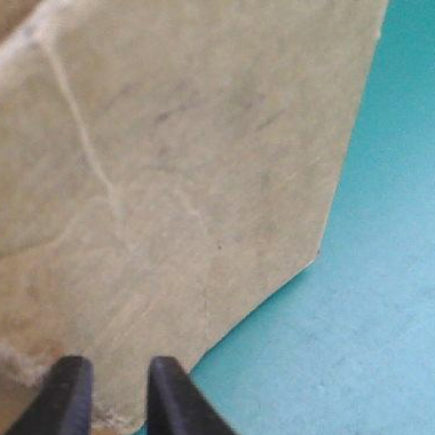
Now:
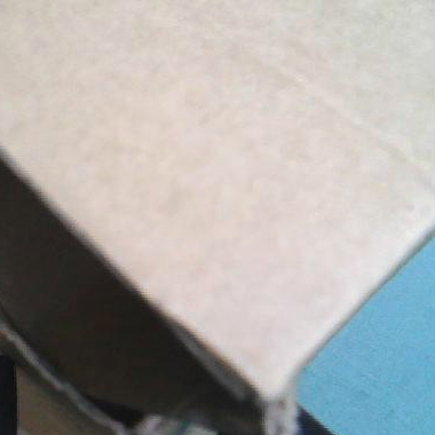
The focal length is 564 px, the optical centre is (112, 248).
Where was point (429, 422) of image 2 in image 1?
[384, 374]
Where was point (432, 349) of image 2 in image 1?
[402, 295]
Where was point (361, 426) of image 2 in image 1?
[302, 369]
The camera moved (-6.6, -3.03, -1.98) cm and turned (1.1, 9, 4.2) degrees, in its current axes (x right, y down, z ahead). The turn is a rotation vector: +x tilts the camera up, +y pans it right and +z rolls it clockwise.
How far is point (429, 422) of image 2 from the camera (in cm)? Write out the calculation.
Match in image 1: (384, 374)
Lens distortion: small
Corrected for the turn = (384, 374) rotated by (-1.1, -9, -4.2) degrees = (291, 361)
Disparity in x = 291 - 429 = -138 px
Pixels from centre = 291 - 112 = 179 px
Depth = (focal length * move right - pixels from centre * move ahead) / disparity = (564 * (-6.6) - 179 * (-1.98)) / (-138) = (-3722.4 - (-354.42)) / (-138) = -3367.98 / (-138) = 24.4 cm
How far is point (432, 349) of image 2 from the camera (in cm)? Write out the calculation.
Match in image 1: (402, 295)
Lens distortion: small
Corrected for the turn = (402, 295) rotated by (-1.1, -9, -4.2) degrees = (301, 286)
Disparity in x = 301 - 432 = -131 px
Pixels from centre = 301 - 112 = 189 px
Depth = (focal length * move right - pixels from centre * move ahead) / disparity = (564 * (-6.6) - 189 * (-1.98)) / (-131) = (-3722.4 - (-374.22)) / (-131) = -3348.18 / (-131) = 25.6 cm
